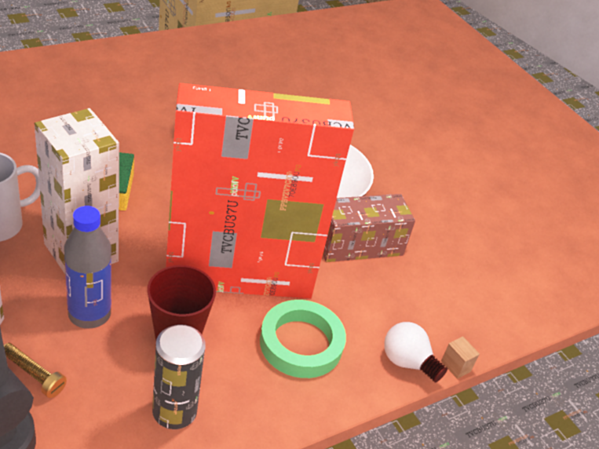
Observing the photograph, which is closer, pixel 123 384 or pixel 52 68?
pixel 123 384

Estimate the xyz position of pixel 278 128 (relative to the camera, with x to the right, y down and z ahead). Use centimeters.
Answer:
(-2.4, -11.0, 91.0)

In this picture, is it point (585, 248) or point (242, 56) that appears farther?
point (242, 56)

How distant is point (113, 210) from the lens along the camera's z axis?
103.7 cm

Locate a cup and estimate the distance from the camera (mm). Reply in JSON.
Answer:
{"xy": [180, 297], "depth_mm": 1027}

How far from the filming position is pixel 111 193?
3.327 ft

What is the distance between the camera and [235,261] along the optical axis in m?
1.055

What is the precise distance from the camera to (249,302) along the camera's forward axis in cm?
109.1

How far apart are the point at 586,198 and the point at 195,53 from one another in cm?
76.5

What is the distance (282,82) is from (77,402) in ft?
2.537

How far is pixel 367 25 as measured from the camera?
171.7 cm

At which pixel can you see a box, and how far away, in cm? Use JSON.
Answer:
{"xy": [77, 177], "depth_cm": 96.1}

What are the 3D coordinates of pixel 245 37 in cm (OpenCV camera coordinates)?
(-10.9, -37.6, 160.1)

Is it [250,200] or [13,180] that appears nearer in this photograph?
[250,200]

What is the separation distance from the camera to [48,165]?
97.9cm

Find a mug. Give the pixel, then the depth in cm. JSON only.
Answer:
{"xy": [1, 195], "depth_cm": 105.1}

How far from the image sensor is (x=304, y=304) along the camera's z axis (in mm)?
1072

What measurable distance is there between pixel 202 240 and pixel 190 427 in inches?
9.28

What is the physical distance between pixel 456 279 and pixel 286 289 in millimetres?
267

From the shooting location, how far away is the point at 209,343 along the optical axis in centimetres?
103.0
